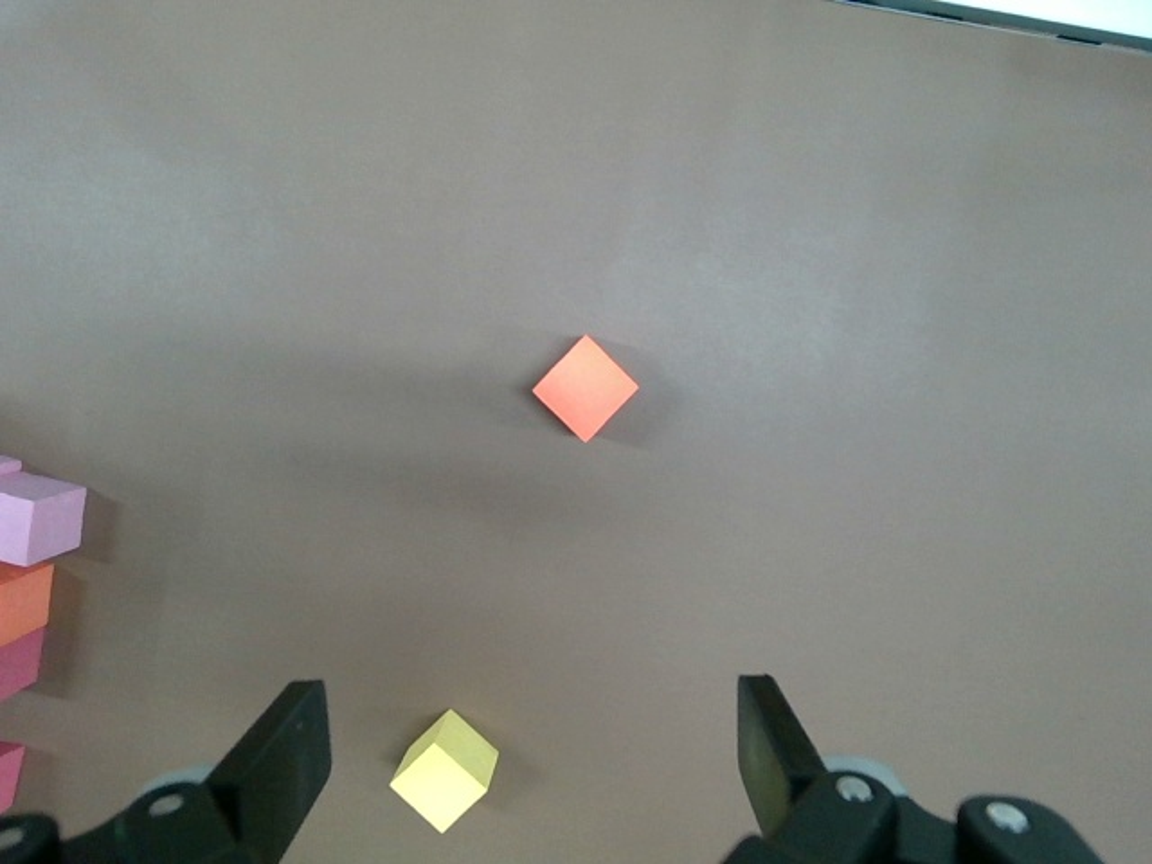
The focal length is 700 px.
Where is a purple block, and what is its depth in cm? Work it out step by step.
Pixel: (42, 512)
Edges: (43, 477), (43, 560)
Size in the image = 560 - 477 = 83 px
Actual size ≈ 7.5 cm
Distance from the camera = focal length * actual size / size in the image = 700 * 7.5 / 83 = 63.3 cm
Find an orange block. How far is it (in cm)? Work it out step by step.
Pixel: (585, 387)
Edges: (559, 416), (613, 360)
Size in the image = sqrt((613 - 559)^2 + (416 - 360)^2) = 78 px
Actual size ≈ 6.0 cm
Distance from the camera = focal length * actual size / size in the image = 700 * 6.0 / 78 = 53.8 cm
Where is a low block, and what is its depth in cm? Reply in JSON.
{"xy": [441, 778], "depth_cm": 60.2}
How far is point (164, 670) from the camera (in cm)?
66.2
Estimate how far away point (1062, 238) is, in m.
0.569
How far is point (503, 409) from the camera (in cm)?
61.3
